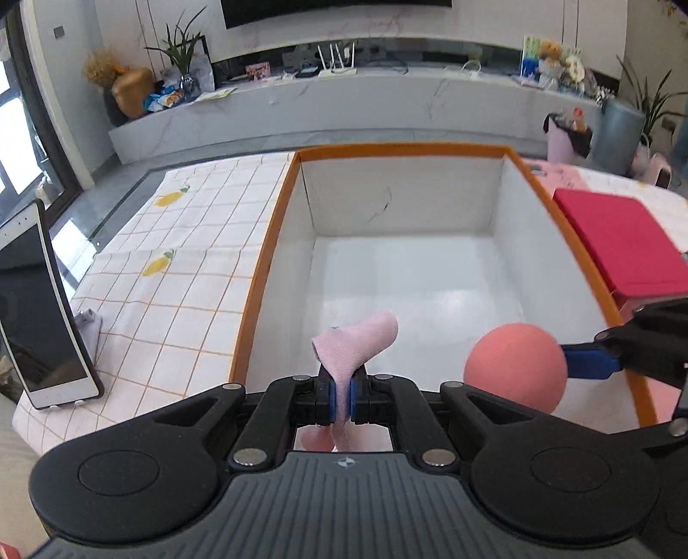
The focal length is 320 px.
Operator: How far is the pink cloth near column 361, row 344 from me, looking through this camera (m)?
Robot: 0.131
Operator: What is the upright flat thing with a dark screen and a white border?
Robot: It is a tablet.
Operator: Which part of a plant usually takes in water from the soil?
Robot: The roots
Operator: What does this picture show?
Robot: It shows a robot gripper with pink fabric in its jaws above an open box on a table in a home-like room.
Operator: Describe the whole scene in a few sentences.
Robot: A black gripper holds a piece of pink fabric over an open white box with an orange-brown rim. The box sits on a table with a checked cloth, with a tablet standing on the left and a red item on the right. Behind the table is a long pale marble-look ledge with plants and small household items on it.
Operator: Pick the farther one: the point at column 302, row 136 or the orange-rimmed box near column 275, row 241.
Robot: point at column 302, row 136
